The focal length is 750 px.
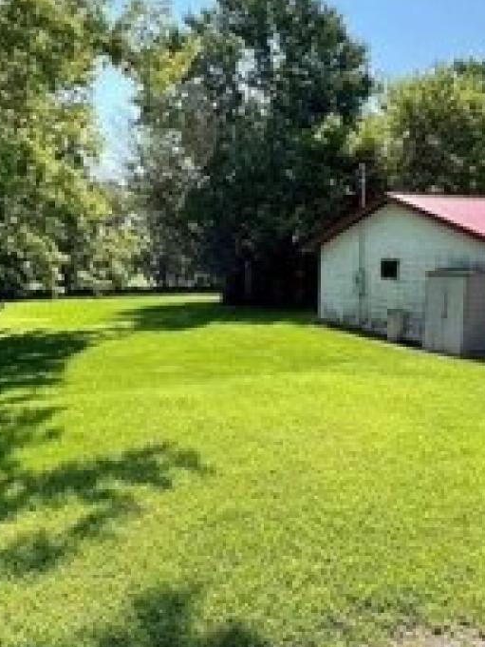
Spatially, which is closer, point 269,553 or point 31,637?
point 31,637

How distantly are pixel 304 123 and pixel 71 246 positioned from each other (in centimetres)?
1489

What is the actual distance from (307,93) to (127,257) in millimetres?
13396

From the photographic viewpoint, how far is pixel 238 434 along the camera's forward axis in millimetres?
7559

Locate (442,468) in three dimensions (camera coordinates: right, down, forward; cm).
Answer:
(170, 124, 650)

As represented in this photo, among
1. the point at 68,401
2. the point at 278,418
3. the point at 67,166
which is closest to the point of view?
the point at 278,418

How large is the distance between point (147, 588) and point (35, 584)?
25.0 inches

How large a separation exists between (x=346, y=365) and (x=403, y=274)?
5.29 meters

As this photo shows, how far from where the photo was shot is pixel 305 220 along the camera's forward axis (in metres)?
27.4

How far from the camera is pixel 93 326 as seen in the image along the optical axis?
22.9 m

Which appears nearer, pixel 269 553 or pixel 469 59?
pixel 269 553

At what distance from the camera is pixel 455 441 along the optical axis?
24.6 feet

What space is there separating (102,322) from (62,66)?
14.8 meters

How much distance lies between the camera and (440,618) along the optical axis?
13.3ft

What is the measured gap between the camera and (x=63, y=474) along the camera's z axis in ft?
20.7

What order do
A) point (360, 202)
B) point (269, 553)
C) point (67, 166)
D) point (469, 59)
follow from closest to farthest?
point (269, 553) → point (67, 166) → point (360, 202) → point (469, 59)

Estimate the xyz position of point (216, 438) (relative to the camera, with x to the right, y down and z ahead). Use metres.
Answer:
(-0.27, 1.14, 7.42)

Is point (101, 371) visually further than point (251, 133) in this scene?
No

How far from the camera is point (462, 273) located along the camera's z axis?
15416 millimetres

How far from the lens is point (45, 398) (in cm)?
1028

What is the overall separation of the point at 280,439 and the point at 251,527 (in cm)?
237

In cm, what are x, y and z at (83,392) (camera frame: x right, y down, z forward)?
(-233, 101, 1072)

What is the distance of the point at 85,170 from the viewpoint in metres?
13.9
